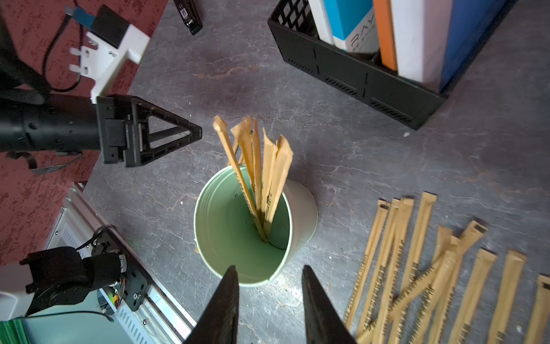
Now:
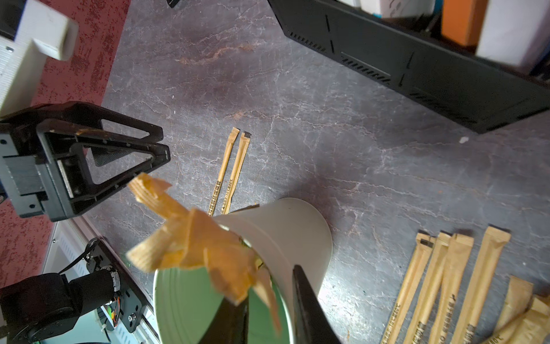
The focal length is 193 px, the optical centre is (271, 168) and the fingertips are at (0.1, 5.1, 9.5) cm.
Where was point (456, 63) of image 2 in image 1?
[391, 81]
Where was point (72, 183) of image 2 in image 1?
[143, 142]
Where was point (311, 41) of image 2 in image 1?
[303, 65]
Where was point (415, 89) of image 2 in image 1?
[372, 99]
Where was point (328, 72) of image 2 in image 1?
[315, 88]
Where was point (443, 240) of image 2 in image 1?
[395, 204]
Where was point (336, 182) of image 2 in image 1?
[321, 166]
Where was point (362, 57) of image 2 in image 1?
[338, 77]
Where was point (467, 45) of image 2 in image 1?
[395, 70]
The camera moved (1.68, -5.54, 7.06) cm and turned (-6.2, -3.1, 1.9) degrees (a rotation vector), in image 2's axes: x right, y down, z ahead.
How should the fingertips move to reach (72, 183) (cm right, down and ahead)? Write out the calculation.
In image 1: (143, 142)
Lens distortion: small
Corrected for the turn = (143, 142) rotated by (6.2, 3.1, -1.9) degrees = (154, 126)
Parallax in x = 154 - 72 = 82 px
Pixels from centre = 154 - 271 = -117 px
Depth = (focal length × move right - pixels from centre × move ahead) / parallax = (193 × 1.68 - (-117) × 7.06) / 82 = (324.24 - (-826.02)) / 82 = 1150.26 / 82 = 14.0 cm
Right of the camera = (x - centre x) × depth / focal length = (72 - 271) × 14.0 / 193 = -14.4 cm
Down from the camera = (y - centre y) × depth / focal length = (183 - 168) × 14.0 / 193 = 1.1 cm
From the fingertips = (right, down, depth) - fingertips = (-14.4, 1.1, 14.0) - (0.1, 5.1, 9.5) = (-14.5, -4.0, 4.5) cm
Between the fingers? no
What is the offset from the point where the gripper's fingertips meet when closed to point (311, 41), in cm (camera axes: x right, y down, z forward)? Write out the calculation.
In image 1: (303, 65)
Lens distortion: small
Corrected for the turn = (303, 65) rotated by (6.2, 3.1, -1.9) degrees = (312, 34)
Parallax in y = 34 - 41 = -7 px, too small to triangulate
Depth ≈ 24.3 cm
Right of the camera ≈ 5.1 cm
Down from the camera ≈ -14.9 cm
From the fingertips = (right, down, depth) - fingertips = (5.1, -14.9, 24.3) - (0.1, 5.1, 9.5) = (5.0, -20.0, 14.8) cm
Between the fingers? no
